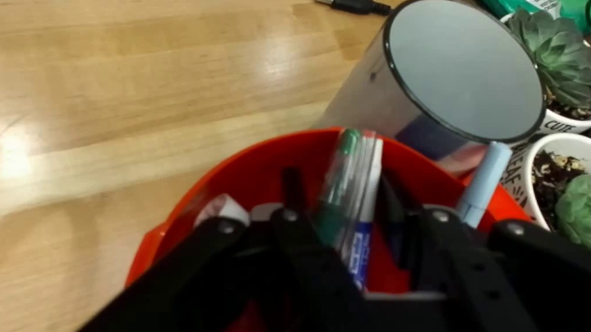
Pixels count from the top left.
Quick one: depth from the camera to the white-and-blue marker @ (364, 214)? 0.153m
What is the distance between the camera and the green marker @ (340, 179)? 0.156m
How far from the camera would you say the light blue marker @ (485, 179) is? 0.150m
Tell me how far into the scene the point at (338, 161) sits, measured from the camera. 0.160m
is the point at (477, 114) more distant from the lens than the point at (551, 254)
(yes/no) yes
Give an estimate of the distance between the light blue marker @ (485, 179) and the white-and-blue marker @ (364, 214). 0.042m
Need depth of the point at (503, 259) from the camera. 0.118m
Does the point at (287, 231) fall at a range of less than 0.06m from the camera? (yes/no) no
